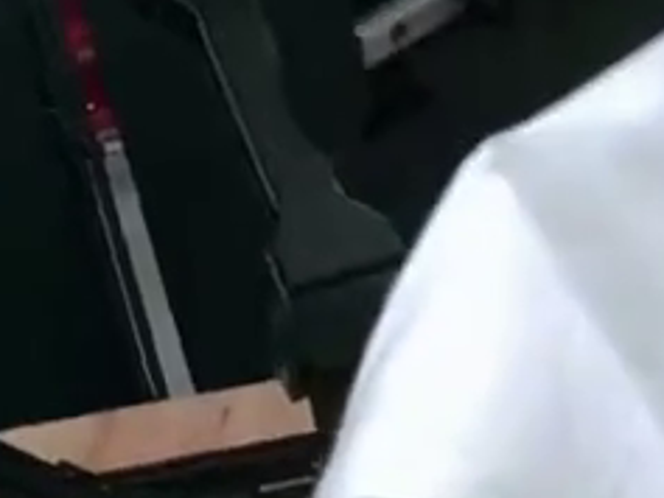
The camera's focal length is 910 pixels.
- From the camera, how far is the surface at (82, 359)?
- 4.1 ft.
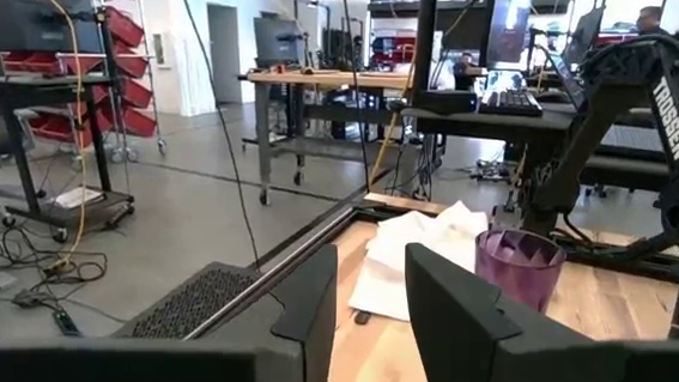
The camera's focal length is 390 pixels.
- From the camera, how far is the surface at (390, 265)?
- 2.0 ft.
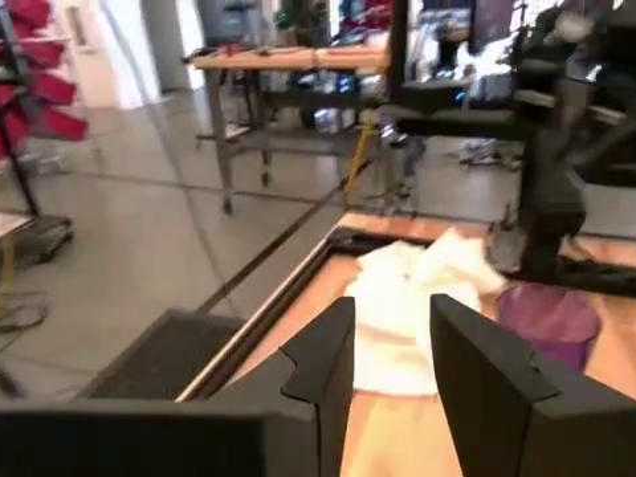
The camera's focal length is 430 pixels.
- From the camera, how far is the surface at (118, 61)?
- 17.3 ft.
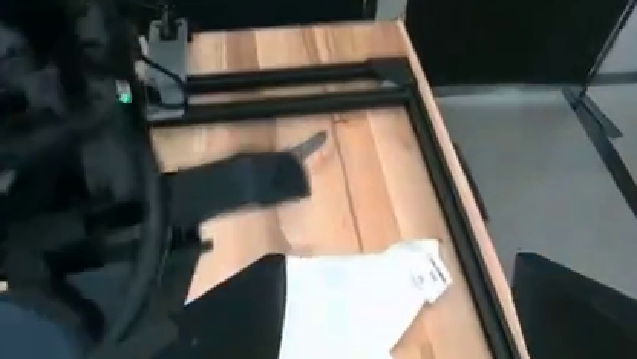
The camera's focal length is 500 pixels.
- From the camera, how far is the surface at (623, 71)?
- 6.3 ft.
